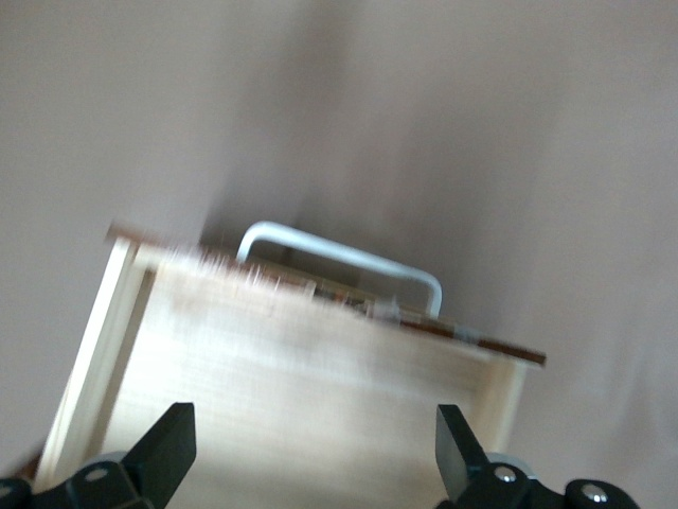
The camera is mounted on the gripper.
- Tell me: pixel (605,39) or the drawer floor located at (298,370), which is nearer the camera?
= drawer floor located at (298,370)
- Compute the depth difference, pixel (311,115) minus pixel (138,409). I need it in cm. Leave out the unit.
= 13.3
- Is pixel (635,328) less than 100 cm out from the lens?
= Yes.
- Please report the distance between the lens and pixel (421,340). I need it in cm. Leave out the unit.
= 36.3
